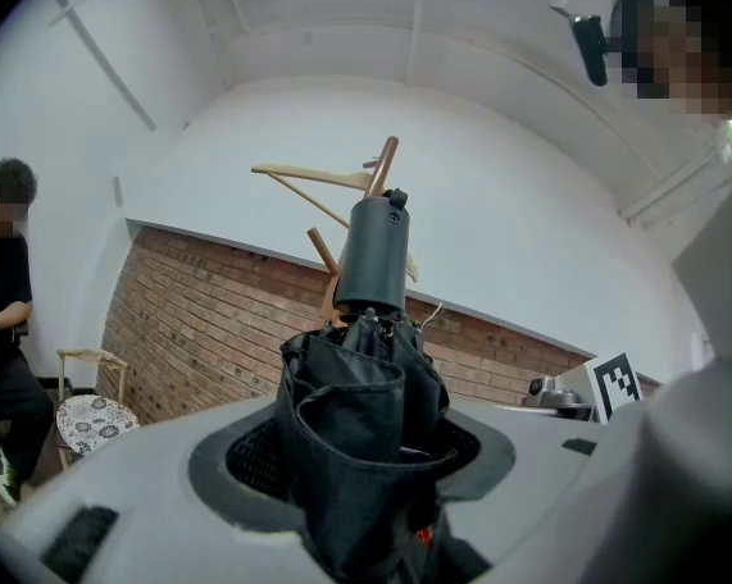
<question>Give a pixel on a folded black umbrella, and its distance along the optical axis in millimeters.</question>
<answer>363,401, 75 millimetres</answer>
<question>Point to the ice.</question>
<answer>I can't find the ice in this picture.</answer>
